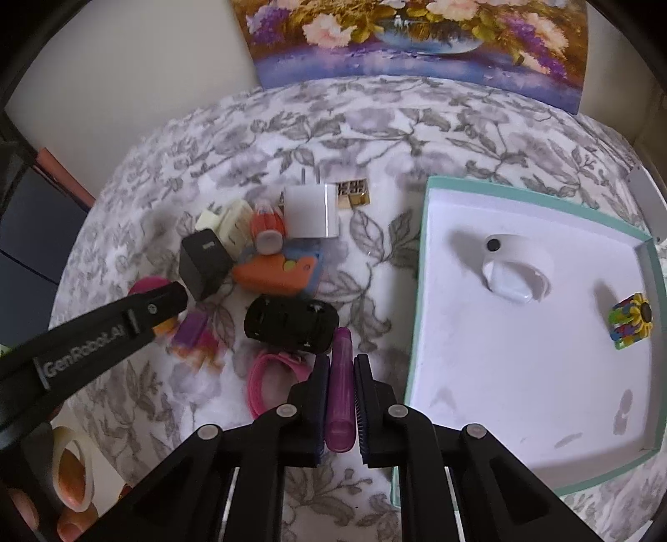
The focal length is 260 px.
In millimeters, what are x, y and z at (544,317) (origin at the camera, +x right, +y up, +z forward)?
(158, -18, 149)

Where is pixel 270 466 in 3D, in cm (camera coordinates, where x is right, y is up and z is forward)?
(-1.7, -4.3, 5.2)

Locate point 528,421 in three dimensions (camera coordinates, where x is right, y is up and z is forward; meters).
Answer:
(0.136, -0.091, 0.128)

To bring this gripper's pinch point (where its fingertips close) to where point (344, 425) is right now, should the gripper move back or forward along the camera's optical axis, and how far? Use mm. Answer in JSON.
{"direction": "back", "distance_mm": 47}

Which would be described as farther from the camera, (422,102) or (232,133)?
(232,133)

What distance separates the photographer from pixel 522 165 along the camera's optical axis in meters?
0.198

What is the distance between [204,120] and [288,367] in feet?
1.664

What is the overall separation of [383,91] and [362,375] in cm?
37.9

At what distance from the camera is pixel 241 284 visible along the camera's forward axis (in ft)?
0.648

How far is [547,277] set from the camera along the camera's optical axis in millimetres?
123

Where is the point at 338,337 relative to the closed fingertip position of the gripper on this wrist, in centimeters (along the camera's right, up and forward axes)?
(-0.1, 1.2, 1.4)

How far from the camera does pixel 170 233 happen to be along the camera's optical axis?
0.873 feet

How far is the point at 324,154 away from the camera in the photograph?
250 mm

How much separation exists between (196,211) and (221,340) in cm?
17.1

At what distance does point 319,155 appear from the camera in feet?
0.822

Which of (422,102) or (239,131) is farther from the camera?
(239,131)

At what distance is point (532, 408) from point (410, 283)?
0.445ft

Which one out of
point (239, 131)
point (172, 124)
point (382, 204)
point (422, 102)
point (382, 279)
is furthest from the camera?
point (172, 124)

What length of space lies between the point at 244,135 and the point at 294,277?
275 millimetres

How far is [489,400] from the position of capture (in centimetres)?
14.2

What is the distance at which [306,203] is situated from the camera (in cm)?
18.6

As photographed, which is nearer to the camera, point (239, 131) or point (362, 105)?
point (362, 105)

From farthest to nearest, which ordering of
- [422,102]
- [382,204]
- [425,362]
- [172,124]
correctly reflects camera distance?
[172,124] → [422,102] → [382,204] → [425,362]

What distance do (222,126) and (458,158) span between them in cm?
37.7

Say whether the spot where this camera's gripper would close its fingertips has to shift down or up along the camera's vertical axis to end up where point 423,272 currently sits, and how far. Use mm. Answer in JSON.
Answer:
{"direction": "up", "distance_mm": 51}

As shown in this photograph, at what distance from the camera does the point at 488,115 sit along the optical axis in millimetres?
231

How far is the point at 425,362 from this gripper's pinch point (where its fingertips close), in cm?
6.7
